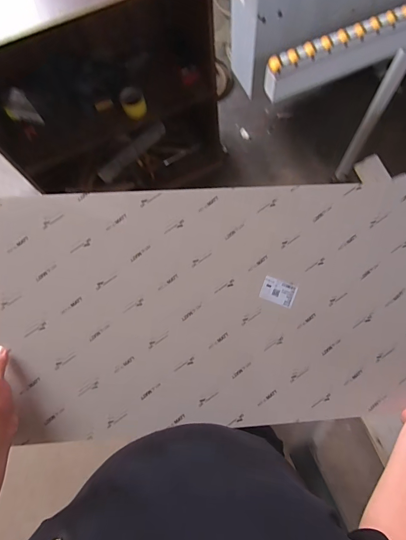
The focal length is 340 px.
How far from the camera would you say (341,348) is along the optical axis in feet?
1.845

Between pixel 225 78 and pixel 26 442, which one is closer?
pixel 26 442

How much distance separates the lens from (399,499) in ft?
1.342

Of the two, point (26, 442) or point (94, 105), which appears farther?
point (94, 105)

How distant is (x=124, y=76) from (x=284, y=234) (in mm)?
1179

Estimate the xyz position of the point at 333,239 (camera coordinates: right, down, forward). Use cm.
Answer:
(23.1, -5.2, 58.2)

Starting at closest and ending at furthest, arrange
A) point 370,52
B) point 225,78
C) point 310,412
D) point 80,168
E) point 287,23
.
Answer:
point 310,412, point 370,52, point 287,23, point 80,168, point 225,78

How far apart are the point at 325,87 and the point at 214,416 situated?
74.09 inches

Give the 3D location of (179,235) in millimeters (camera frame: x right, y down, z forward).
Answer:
(-38, -55, 591)

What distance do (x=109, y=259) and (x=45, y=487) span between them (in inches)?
18.10

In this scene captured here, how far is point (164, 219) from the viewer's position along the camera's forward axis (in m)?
0.596

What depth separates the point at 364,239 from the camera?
580mm

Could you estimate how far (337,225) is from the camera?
1.916ft

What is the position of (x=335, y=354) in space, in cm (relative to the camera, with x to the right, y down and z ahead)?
(23.5, 15.0, 56.2)

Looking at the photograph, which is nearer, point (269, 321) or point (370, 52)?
point (269, 321)

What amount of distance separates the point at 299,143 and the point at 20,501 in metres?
1.902

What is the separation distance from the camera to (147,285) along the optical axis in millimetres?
585

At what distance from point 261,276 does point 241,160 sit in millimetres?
1401

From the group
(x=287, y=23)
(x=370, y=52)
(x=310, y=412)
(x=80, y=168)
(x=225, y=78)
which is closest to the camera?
(x=310, y=412)

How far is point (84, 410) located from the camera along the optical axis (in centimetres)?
56.8

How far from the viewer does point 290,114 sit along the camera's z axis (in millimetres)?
1869

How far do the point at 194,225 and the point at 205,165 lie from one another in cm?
135.6

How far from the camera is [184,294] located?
0.581 meters
